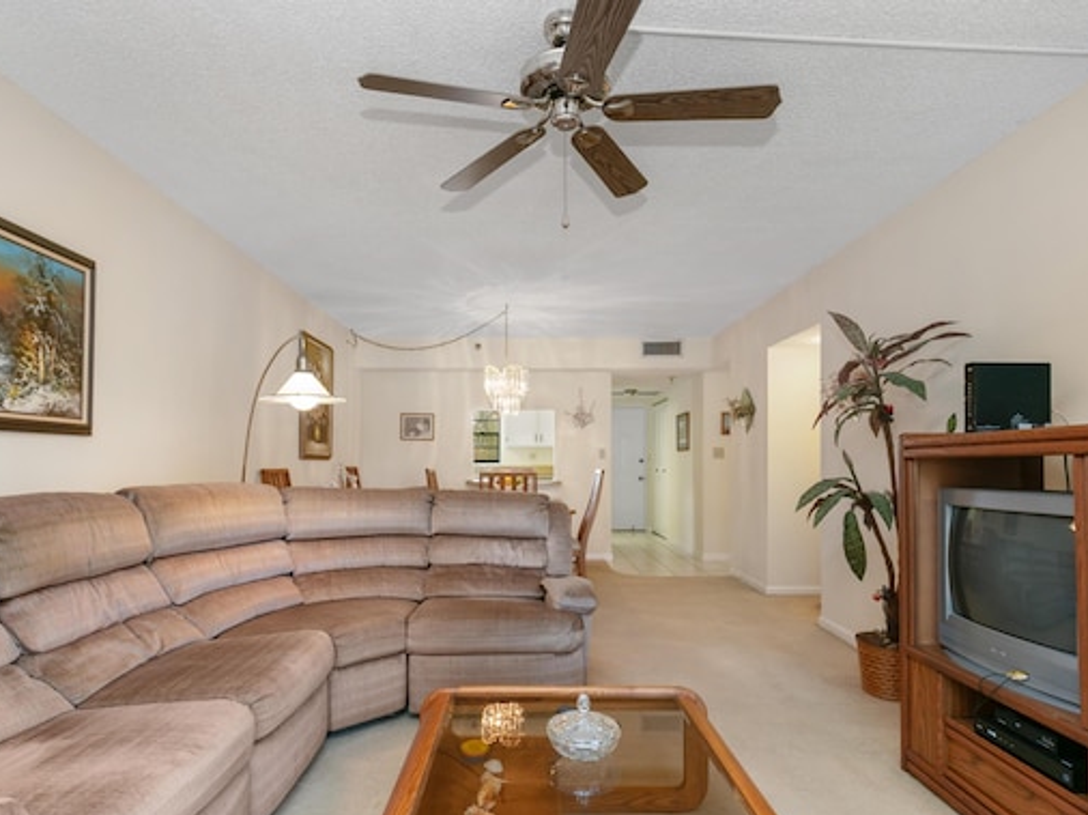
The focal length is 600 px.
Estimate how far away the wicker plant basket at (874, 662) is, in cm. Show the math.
Edge pixels: (876, 630), (881, 699)
Physical size ~ 33.9 cm
Apparent size = sqrt((881 - 876)**2 + (699 - 630)**2) = 69 px
Distance from the camera = focal length * physical size / apparent size = 600 * 33.9 / 69 = 294.8 cm
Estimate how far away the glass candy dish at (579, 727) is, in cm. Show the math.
Edge pixels: (560, 710), (607, 758)
Physical size ~ 18.0 cm
Apparent size = sqrt((607 - 560)**2 + (758 - 710)**2) = 67 px
Distance from the camera = focal length * physical size / apparent size = 600 * 18.0 / 67 = 161.2 cm
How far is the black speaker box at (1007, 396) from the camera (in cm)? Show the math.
Edge pixels: (963, 396), (1051, 396)
Physical size ~ 31.9 cm
Apparent size = 1051 - 963 = 88 px
Distance from the camera = focal length * physical size / apparent size = 600 * 31.9 / 88 = 217.5 cm
